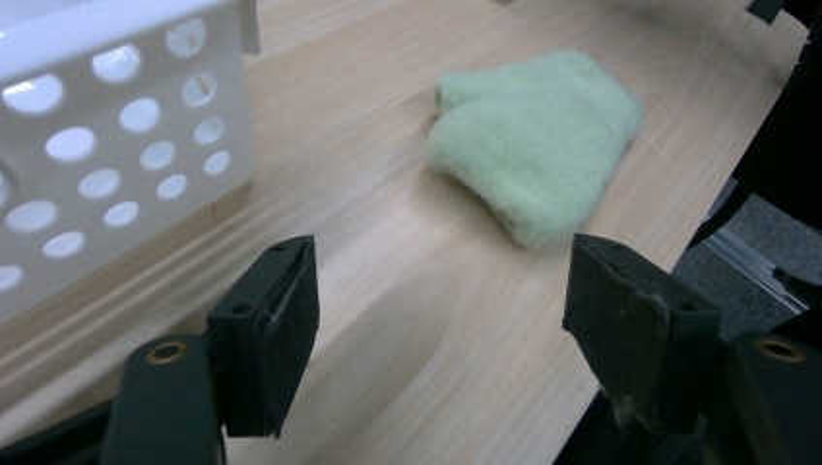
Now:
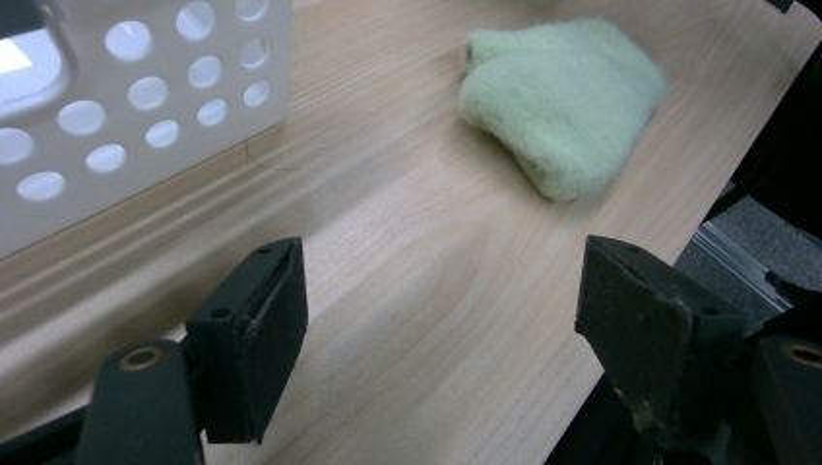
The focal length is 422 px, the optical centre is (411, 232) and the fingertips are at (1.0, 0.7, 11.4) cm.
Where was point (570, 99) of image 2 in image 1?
[538, 145]
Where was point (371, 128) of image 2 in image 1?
[340, 181]
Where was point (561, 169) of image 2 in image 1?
[528, 220]
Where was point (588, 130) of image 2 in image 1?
[556, 176]
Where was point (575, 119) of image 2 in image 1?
[543, 165]
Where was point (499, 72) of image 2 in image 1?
[464, 122]
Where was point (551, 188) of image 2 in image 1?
[521, 237]
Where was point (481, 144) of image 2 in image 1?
[452, 190]
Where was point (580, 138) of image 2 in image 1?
[548, 185]
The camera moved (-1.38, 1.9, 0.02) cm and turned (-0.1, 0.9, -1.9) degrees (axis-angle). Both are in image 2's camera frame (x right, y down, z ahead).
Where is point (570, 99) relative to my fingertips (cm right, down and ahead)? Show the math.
Match in image 1: (538, 145)
Lens distortion: small
With the camera's turn undone = (538, 145) rotated by (0.1, -0.9, 1.9) degrees = (534, 149)
Parallax in y = 149 - 99 = 50 px
Pixels from centre = 149 - 232 = -83 px
Depth = (focal length * move down - pixels from centre * move ahead) / parallax = (422 * 1.9 - (-83) * 0.02) / 50 = (801.8 - (-1.66)) / 50 = 803.46 / 50 = 16.1 cm
Right of the camera = (x - centre x) * depth / focal length = (570 - 411) * 16.1 / 422 = 6.1 cm
Down from the camera = (y - centre y) * depth / focal length = (99 - 232) * 16.1 / 422 = -5.1 cm
Offset = (right, down, depth) - fingertips = (6.1, -5.1, 16.1) - (1.0, 0.7, 11.4) = (5.1, -5.8, 4.7) cm
Between the fingers? no
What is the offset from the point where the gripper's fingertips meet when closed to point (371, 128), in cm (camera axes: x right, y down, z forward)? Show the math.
Match in image 1: (340, 181)
Lens distortion: small
With the camera's turn undone = (340, 181) rotated by (0.1, -0.9, 1.9) degrees = (335, 178)
Parallax in y = 178 - 128 = 50 px
Pixels from centre = 178 - 232 = -54 px
Depth = (focal length * move down - pixels from centre * move ahead) / parallax = (422 * 1.9 - (-54) * 0.02) / 50 = (801.8 - (-1.08)) / 50 = 802.88 / 50 = 16.1 cm
Right of the camera = (x - centre x) * depth / focal length = (371 - 411) * 16.1 / 422 = -1.5 cm
Down from the camera = (y - centre y) * depth / focal length = (128 - 232) * 16.1 / 422 = -4.0 cm
Offset = (right, down, depth) - fingertips = (-1.5, -4.0, 16.1) - (1.0, 0.7, 11.4) = (-2.5, -4.7, 4.7) cm
Between the fingers? no
